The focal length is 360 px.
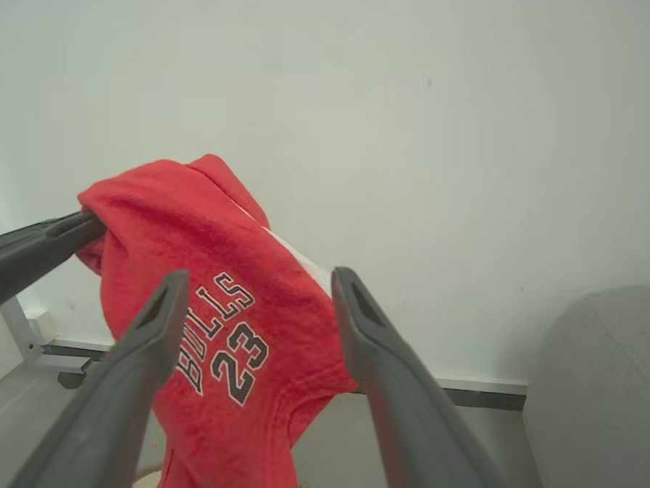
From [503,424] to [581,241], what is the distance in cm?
33.9

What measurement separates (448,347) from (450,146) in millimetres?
346

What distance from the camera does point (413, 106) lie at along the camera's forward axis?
536 mm

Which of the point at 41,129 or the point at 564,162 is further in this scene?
the point at 41,129

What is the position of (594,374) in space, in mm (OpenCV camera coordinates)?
(277, 136, 393)

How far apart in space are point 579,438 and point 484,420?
0.31 m

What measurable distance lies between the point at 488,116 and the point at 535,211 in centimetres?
15.3

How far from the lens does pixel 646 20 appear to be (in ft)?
1.52

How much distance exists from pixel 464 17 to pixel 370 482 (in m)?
0.68

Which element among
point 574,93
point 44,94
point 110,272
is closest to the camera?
point 110,272

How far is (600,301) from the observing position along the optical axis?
1.502 ft

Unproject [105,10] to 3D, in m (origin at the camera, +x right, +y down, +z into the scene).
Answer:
(-0.355, -0.381, 0.552)

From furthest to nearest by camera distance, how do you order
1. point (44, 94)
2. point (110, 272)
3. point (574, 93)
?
1. point (44, 94)
2. point (574, 93)
3. point (110, 272)

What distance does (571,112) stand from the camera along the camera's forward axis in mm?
508

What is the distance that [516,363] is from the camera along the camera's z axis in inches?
25.64

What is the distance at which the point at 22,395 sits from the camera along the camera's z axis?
29.62 inches

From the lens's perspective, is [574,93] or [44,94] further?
[44,94]

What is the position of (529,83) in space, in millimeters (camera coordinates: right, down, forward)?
(258, -204, 505)

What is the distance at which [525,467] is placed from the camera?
1.863ft

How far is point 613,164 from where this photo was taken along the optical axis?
52.1 cm

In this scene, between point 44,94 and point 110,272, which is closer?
point 110,272

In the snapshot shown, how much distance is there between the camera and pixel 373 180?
0.58 meters

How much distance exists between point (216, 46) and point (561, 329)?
2.046ft
